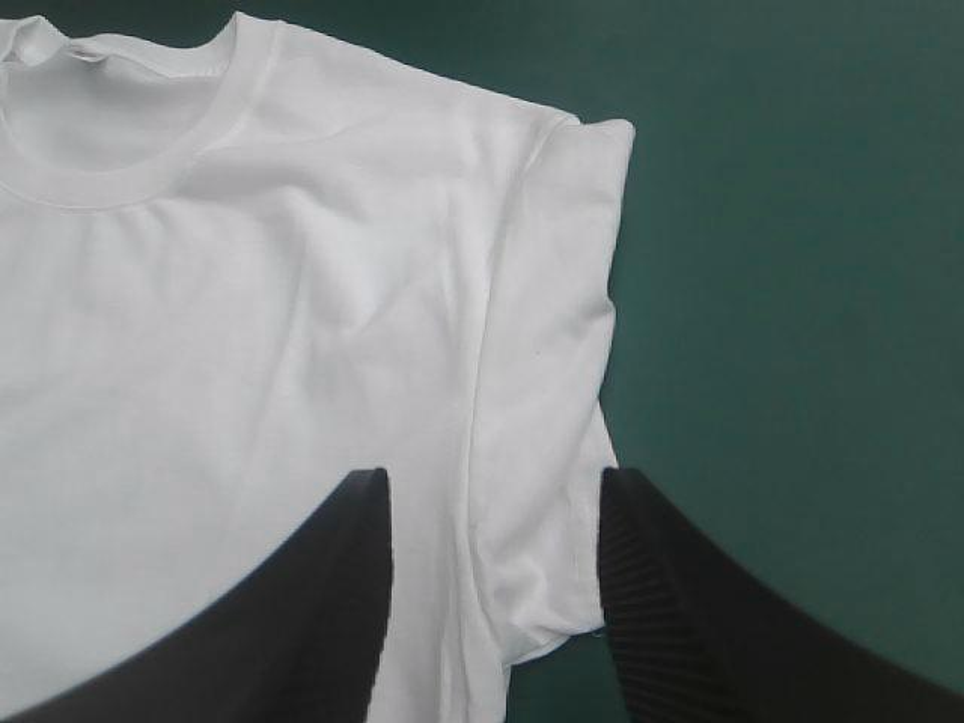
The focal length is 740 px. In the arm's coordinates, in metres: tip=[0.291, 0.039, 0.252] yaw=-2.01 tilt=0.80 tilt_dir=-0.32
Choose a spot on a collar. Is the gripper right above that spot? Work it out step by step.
Collar: pixel (166, 166)
Going straight down, the gripper lands at: (533, 602)
Gap right in the picture ≈ -0.183 m
Gap up in the picture ≈ 0.204 m
Picture right, in the arm's axes = (cos(yaw), sin(yaw)) = (cos(-2.01), sin(-2.01)) = (-0.425, -0.905)
Picture up, in the arm's axes = (-sin(yaw), cos(yaw)) = (0.905, -0.425)
Move = gap right × picture right + gap up × picture up = -0.183 × (-0.425, -0.905) + 0.204 × (0.905, -0.425) = (0.262, 0.079) m
New position = tip + move = (0.291, 0.039) + (0.262, 0.079) = (0.553, 0.118) m
Length of the move = √(0.262² + 0.079²) = 0.274 m
Lined up (within 0.02 m)? 0.274 ≥ 0.02, so no
